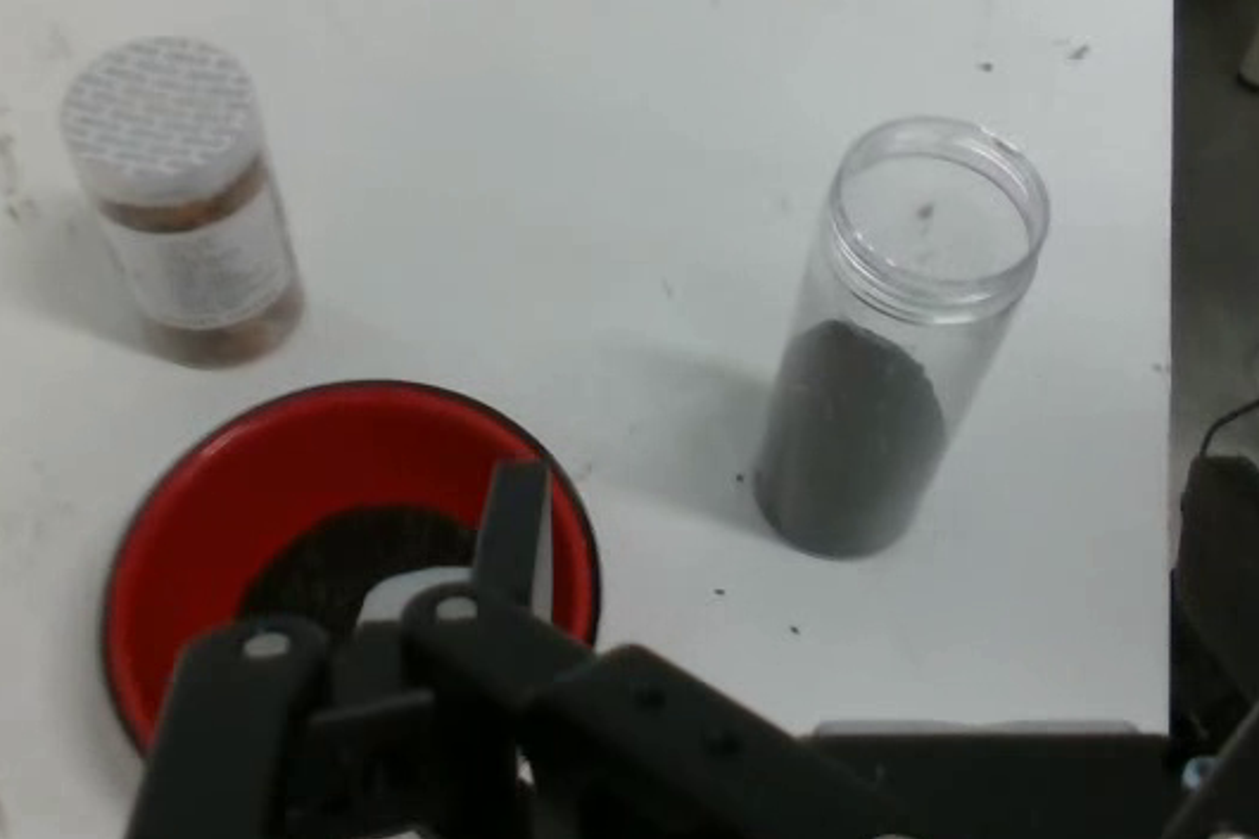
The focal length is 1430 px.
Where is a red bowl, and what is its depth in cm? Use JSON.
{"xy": [383, 440], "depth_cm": 50.8}
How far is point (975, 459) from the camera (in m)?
0.56
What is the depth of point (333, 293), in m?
0.59
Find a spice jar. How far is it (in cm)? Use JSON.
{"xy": [162, 115], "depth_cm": 48.9}
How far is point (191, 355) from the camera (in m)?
0.56
